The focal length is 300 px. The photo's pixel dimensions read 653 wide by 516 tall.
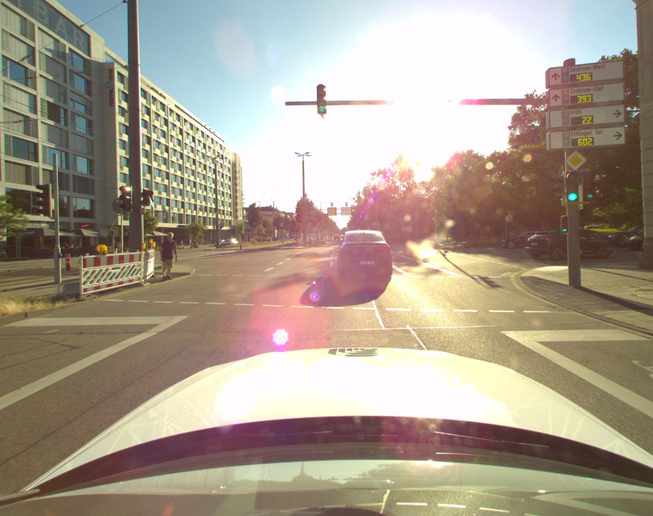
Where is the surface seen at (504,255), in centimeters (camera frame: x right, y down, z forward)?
(1136, -19, 1837)

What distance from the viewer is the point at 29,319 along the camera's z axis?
6.36m

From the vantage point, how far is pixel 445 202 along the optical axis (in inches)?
2396

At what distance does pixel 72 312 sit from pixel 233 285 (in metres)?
3.87

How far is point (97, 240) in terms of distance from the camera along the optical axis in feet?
170

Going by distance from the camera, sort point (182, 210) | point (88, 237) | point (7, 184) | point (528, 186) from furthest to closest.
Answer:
point (182, 210) > point (88, 237) > point (7, 184) > point (528, 186)

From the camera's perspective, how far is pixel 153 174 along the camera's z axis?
61.2m

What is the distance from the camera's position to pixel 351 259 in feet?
32.7

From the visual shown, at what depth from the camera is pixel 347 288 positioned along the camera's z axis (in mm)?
8714

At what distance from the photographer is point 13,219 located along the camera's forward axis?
114ft

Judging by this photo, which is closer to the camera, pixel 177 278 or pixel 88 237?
pixel 177 278

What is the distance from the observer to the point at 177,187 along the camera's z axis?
227 ft

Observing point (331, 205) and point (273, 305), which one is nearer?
point (273, 305)

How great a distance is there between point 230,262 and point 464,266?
13.1 meters

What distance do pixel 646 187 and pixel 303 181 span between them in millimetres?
34567

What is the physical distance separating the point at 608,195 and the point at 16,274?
183 feet

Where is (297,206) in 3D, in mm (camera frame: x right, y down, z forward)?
(-4289, -7757, 45981)

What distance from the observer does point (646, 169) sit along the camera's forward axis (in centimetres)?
917

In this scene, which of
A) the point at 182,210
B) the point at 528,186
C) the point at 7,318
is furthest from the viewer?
the point at 182,210

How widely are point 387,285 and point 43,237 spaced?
47.1m

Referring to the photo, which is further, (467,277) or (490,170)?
(490,170)

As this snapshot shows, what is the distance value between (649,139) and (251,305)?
1348 centimetres

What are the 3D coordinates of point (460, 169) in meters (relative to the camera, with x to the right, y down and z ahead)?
(25.79, -16.59, 54.54)
